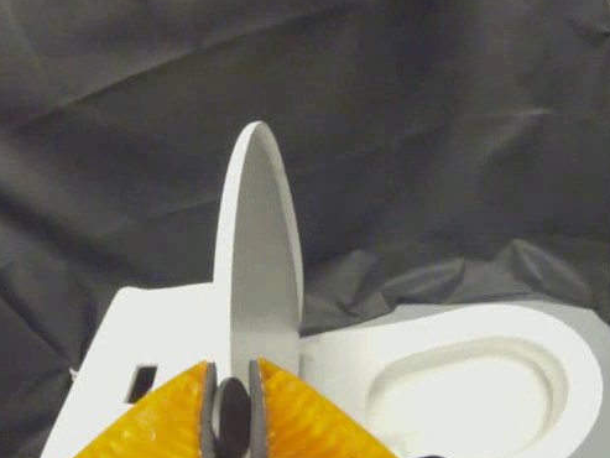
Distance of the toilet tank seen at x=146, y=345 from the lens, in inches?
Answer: 17.5 inches
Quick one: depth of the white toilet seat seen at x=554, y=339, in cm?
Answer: 50.3 centimeters
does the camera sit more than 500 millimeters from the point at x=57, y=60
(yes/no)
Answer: yes
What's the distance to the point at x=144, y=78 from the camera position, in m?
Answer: 0.744 meters
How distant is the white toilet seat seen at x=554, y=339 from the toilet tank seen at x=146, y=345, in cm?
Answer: 58.9 centimeters
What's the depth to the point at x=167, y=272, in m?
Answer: 1.122 meters
